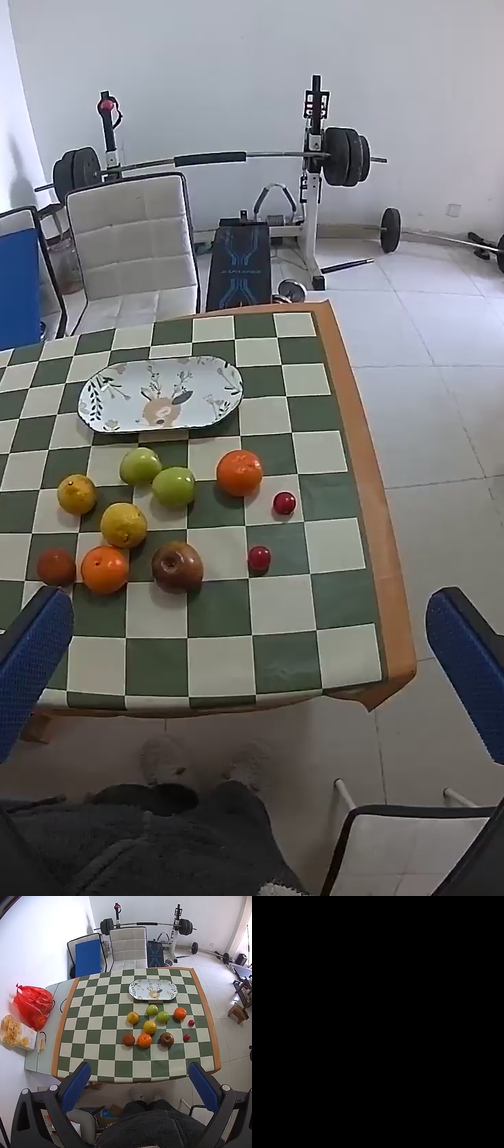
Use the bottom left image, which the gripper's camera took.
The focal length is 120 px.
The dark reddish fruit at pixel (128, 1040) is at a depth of 50 cm.
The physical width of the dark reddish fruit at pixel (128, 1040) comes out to 6 cm.
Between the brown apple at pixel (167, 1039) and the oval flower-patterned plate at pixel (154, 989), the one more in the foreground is the brown apple.
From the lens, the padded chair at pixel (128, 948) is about 112 cm away.
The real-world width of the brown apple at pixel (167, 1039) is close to 7 cm.
